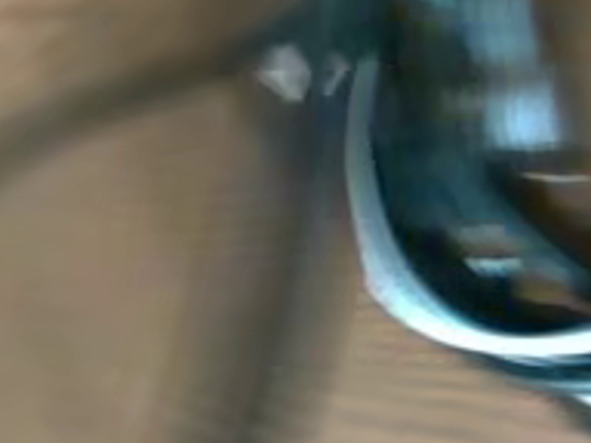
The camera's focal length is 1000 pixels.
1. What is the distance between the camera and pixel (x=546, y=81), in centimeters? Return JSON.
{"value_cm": 20.8}
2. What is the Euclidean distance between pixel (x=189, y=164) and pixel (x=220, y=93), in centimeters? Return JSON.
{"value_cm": 2.7}
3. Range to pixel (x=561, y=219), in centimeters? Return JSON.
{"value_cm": 20.5}
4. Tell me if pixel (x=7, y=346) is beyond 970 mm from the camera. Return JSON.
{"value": false}
